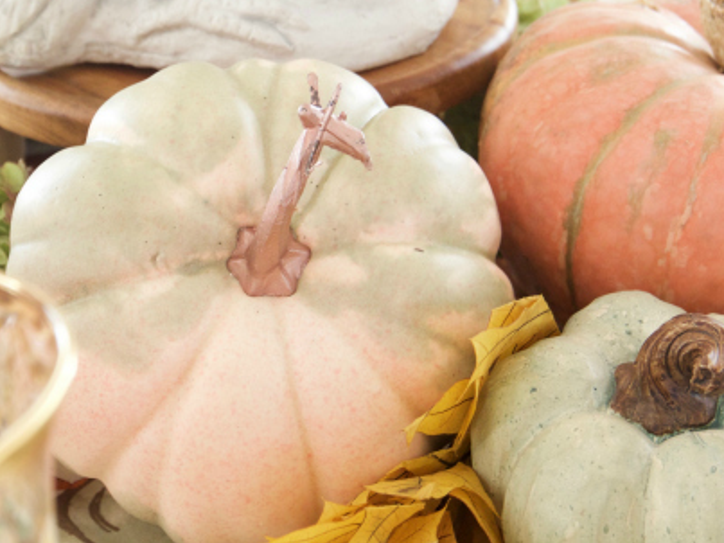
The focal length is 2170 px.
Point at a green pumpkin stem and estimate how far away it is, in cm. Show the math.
Pixel: (273, 231)
Edge pixels: (250, 295), (340, 85)
Apparent span = √((340 − 250)² + (295 − 85)²) = 228 px
Real span ≈ 9.0 cm
Depth = focal length × real span ÷ apparent span = 2170 × 9.0 ÷ 228 = 85.7 cm
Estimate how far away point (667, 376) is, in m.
0.817
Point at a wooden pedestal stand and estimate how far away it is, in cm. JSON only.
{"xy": [397, 80], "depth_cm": 103.7}
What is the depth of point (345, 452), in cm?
84.6
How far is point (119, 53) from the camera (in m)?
1.075
